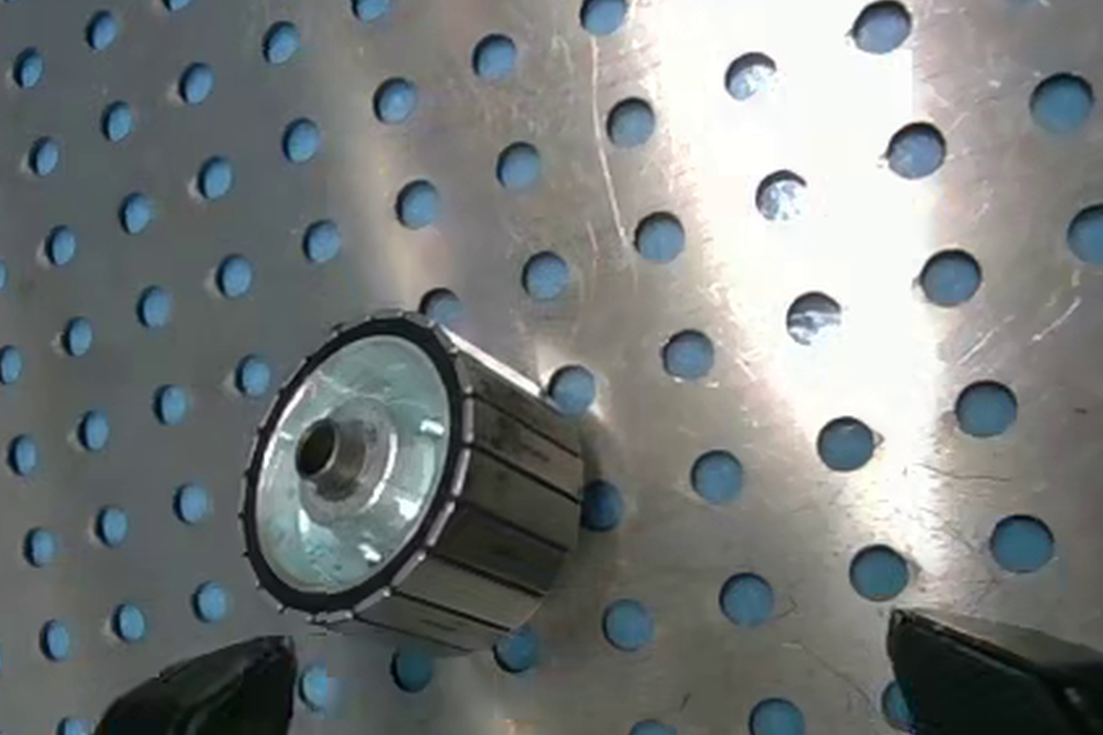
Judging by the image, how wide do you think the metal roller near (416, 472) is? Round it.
2 inches wide.
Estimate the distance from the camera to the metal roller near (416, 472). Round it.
Around 6 inches.
